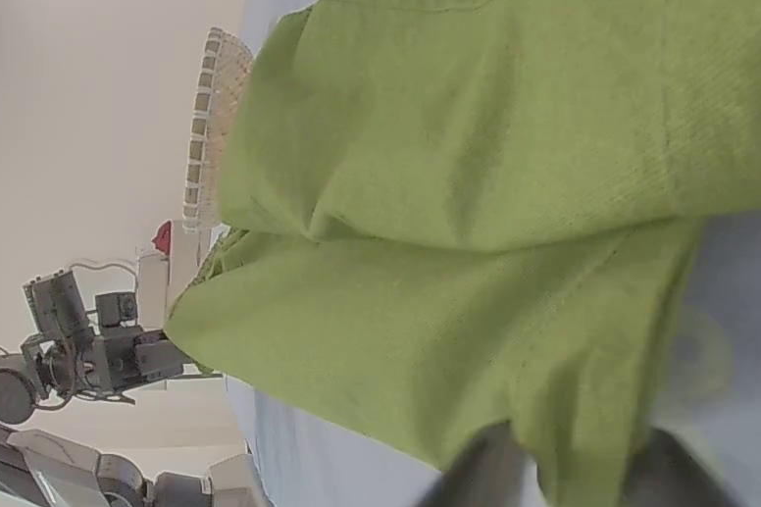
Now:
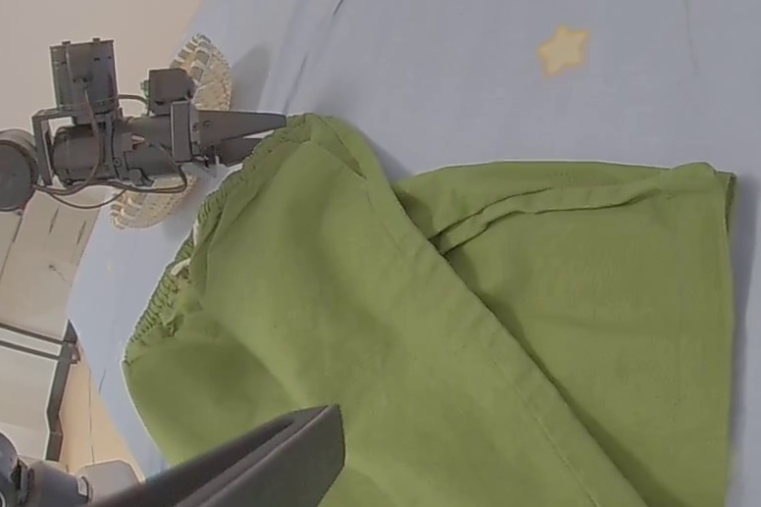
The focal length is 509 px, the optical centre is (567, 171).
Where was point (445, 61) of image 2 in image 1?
out of view
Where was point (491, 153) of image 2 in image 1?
hidden
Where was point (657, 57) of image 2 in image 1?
out of view
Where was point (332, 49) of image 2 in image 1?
out of view
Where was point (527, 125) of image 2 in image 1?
out of view
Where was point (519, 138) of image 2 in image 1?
out of view
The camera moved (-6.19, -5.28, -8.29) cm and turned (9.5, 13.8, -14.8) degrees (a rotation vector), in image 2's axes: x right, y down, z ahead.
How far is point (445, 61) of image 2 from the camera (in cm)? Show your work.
Match in image 1: out of view, so can't triangulate
Depth by eye ≈ 36.0 cm
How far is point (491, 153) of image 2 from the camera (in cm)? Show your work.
Match in image 1: hidden, so can't triangulate
Depth by eye ≈ 29.4 cm
